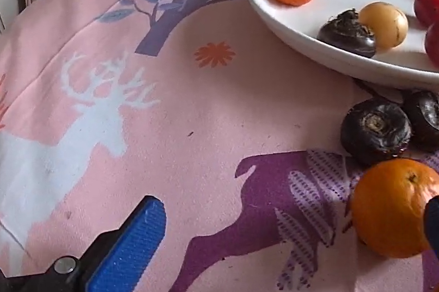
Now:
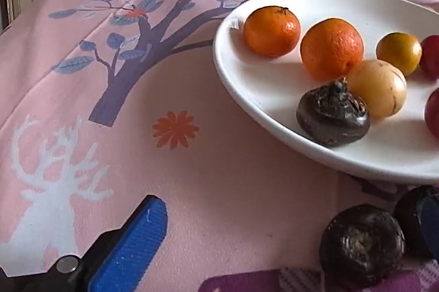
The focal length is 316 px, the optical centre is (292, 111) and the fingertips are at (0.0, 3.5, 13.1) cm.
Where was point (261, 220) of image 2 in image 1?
[290, 115]
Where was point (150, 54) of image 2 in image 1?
[186, 5]
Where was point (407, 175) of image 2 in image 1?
[409, 70]
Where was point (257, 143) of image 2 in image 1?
[284, 61]
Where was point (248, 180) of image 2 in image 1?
[279, 87]
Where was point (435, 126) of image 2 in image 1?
[433, 55]
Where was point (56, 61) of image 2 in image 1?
[98, 13]
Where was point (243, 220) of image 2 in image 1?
[275, 115]
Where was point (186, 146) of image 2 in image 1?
[225, 65]
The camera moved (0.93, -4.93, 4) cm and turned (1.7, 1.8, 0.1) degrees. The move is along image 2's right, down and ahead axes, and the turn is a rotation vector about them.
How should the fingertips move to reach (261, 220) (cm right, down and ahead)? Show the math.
Same point in image 1: (290, 115)
Lens distortion: small
Without the rotation = (290, 115) rotated by (-1.7, -1.8, -0.1) degrees = (280, 124)
Parallax in y = 124 - 220 = -96 px
Pixels from centre = 124 - 111 = 13 px
Depth = (focal length * move down - pixels from centre * move ahead) / parallax = (316 * (-4.93) - 13 * 4) / (-96) = (-1557.88 - 52) / (-96) = -1609.88 / (-96) = 16.8 cm
Right of the camera ≈ -1.7 cm
Down from the camera ≈ 6.1 cm
Offset = (right, down, depth) - fingertips = (-1.7, 6.1, 16.8) - (0.0, 3.5, 13.1) = (-1.7, 2.6, 3.7) cm
Would closing now pinch that exact spot? no
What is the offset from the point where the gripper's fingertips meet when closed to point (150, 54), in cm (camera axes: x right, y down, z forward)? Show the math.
Same point in image 1: (186, 5)
Lens distortion: too large to triangulate
Depth by eye ≈ 26.2 cm
Right of the camera ≈ -12.9 cm
Down from the camera ≈ -5.2 cm
Offset = (right, down, depth) - fingertips = (-12.9, -5.2, 26.2) - (0.0, 3.5, 13.1) = (-12.9, -8.7, 13.1) cm
Would closing now pinch that exact spot? no
